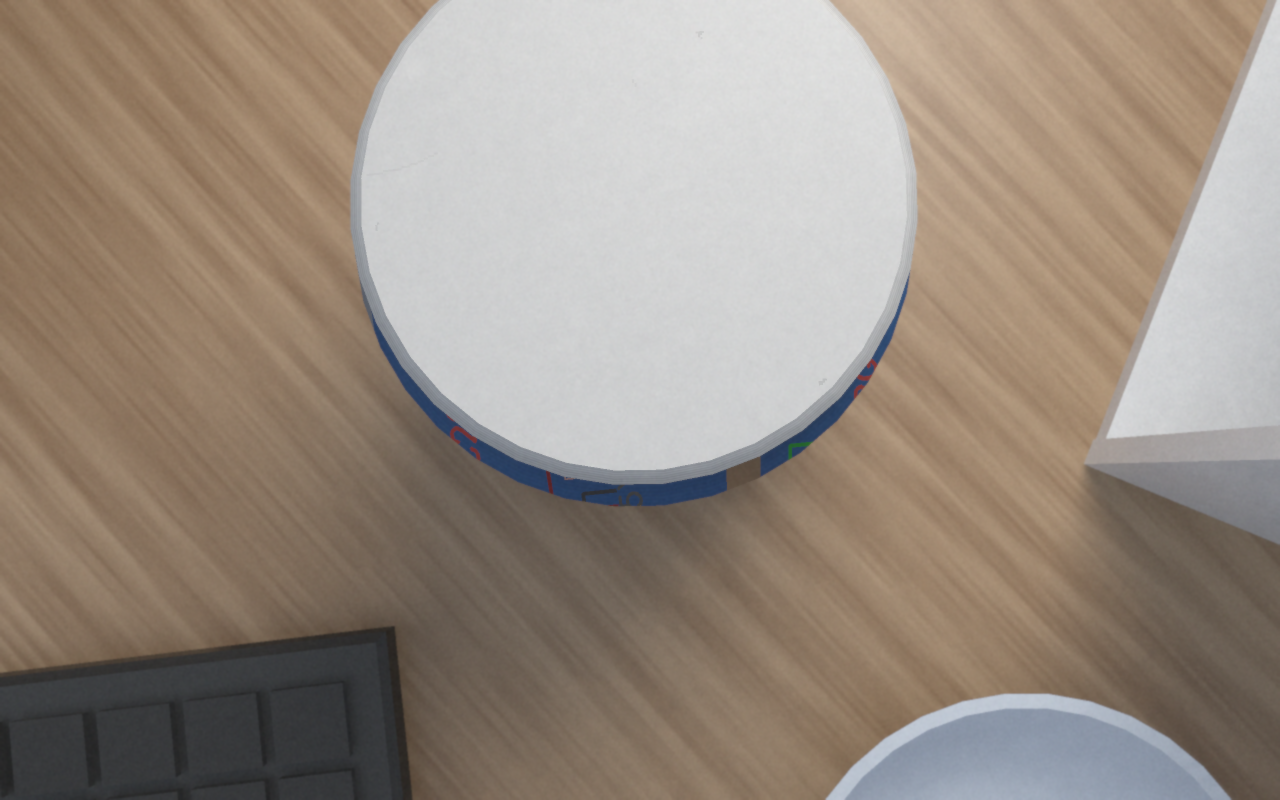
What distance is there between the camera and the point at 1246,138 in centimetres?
28.4

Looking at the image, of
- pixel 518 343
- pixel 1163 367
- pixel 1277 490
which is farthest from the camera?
pixel 1163 367

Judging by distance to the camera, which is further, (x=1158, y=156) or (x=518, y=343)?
(x=1158, y=156)

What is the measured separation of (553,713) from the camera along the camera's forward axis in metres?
0.282

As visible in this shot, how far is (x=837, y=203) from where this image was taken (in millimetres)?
173

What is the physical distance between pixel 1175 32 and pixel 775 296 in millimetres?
178

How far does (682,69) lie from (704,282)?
3.1cm

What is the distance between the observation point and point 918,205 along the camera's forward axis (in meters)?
0.289

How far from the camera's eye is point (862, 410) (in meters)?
0.286

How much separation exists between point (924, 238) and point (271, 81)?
16.1 cm

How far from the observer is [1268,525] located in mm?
265

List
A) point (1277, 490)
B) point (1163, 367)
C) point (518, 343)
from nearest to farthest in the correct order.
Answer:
1. point (518, 343)
2. point (1277, 490)
3. point (1163, 367)

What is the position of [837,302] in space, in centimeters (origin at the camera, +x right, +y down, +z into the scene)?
(2.8, -1.4, 17.2)

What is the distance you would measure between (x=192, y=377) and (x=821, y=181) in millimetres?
175

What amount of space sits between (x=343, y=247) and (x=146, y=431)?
63 millimetres

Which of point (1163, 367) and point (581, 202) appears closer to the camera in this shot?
point (581, 202)

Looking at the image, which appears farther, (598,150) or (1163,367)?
(1163,367)

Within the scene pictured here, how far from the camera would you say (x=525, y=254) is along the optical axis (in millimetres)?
173

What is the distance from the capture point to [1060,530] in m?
0.285

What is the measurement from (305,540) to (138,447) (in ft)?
0.148

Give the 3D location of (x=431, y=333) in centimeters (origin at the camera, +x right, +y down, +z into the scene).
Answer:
(-3.0, -0.9, 17.2)

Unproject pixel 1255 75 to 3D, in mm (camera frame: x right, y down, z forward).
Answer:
(145, -76, 285)

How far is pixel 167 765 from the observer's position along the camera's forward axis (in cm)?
26.4
